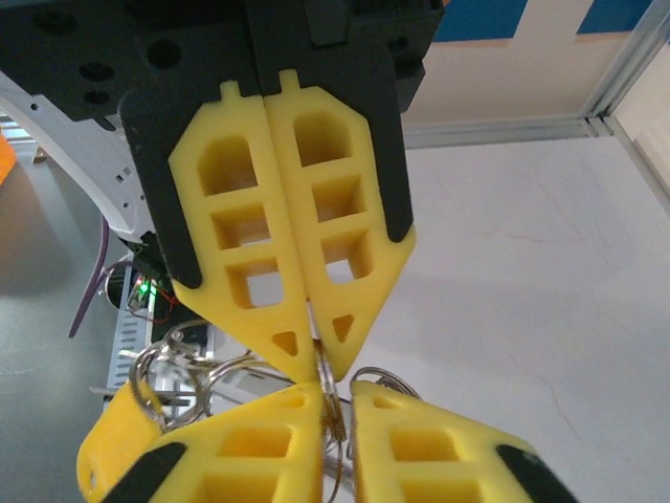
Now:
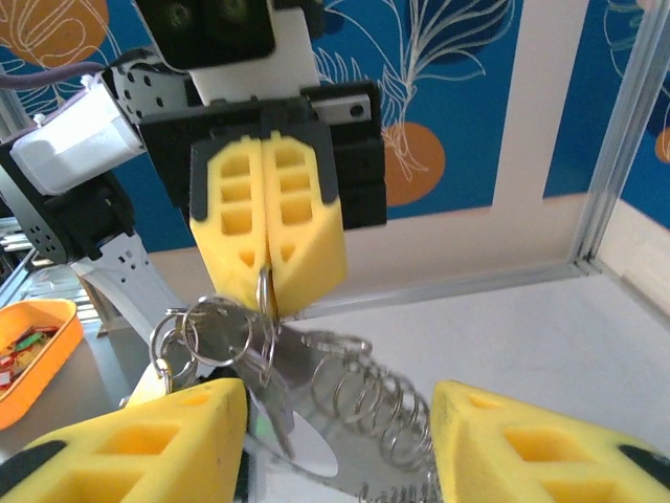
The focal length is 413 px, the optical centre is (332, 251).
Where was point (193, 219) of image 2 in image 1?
moved
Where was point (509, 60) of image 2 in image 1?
out of view
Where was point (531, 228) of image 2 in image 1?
[550, 72]
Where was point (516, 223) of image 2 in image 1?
[535, 64]
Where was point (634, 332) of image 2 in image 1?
[628, 206]
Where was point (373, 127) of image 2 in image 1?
moved
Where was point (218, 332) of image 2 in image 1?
moved
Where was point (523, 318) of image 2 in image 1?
[517, 179]
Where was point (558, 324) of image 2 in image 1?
[552, 190]
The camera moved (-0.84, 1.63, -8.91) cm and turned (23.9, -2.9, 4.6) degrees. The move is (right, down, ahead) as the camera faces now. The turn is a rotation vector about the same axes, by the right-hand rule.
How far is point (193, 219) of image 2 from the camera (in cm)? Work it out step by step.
Match in image 1: it moved, so can't triangulate
Depth ≈ 13.6 cm
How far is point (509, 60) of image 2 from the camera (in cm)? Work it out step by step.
Match in image 1: out of view, so can't triangulate
Depth ≈ 67.0 cm
